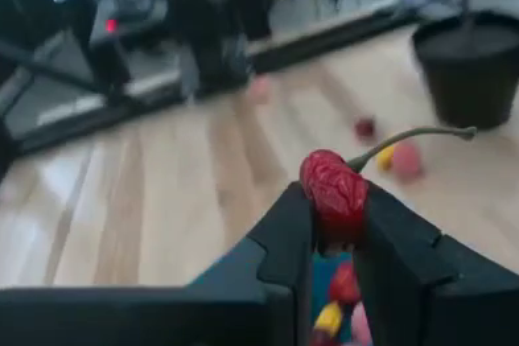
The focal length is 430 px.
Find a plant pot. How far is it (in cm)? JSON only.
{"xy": [470, 65], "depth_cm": 41.3}
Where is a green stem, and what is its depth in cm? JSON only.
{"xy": [465, 134], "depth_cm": 46.6}
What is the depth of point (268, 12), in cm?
113.0
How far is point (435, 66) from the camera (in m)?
0.436
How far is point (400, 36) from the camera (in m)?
0.740
